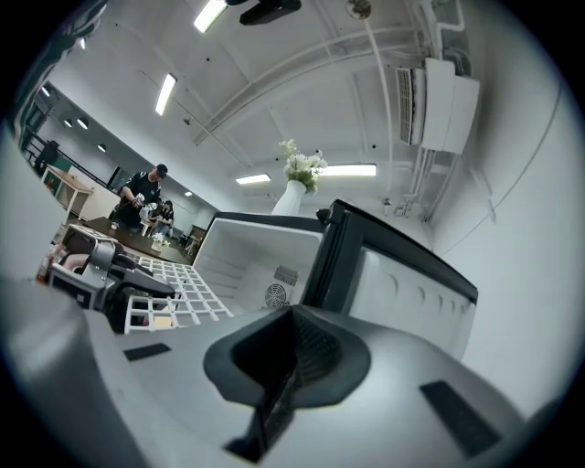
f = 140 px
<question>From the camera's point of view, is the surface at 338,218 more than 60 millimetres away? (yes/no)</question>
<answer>yes</answer>
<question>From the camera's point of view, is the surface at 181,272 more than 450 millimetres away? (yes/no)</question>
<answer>no</answer>
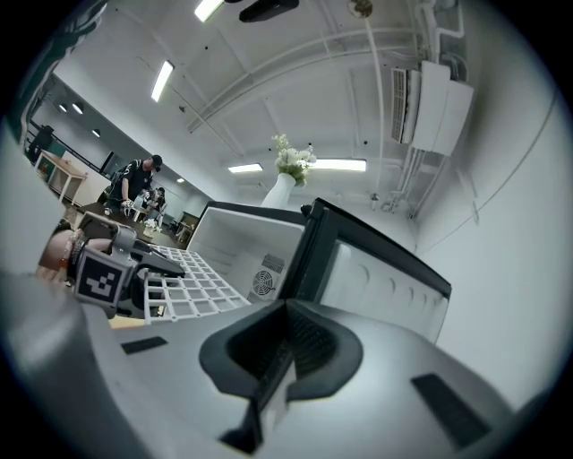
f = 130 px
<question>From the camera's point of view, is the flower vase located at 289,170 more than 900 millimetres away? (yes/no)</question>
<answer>no</answer>
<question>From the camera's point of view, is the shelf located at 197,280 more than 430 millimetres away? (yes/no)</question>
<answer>no</answer>
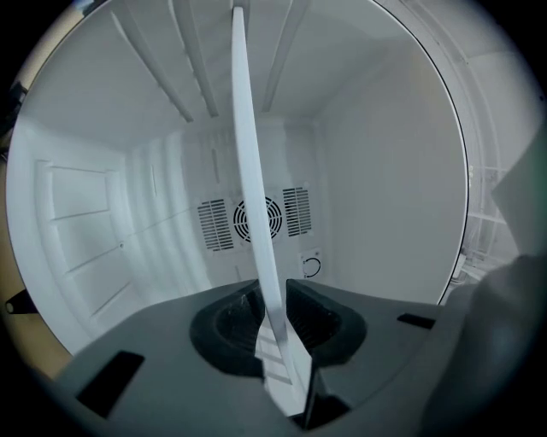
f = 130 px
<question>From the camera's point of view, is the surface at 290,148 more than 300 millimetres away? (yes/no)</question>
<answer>no</answer>
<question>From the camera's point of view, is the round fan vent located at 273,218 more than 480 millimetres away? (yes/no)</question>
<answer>no</answer>
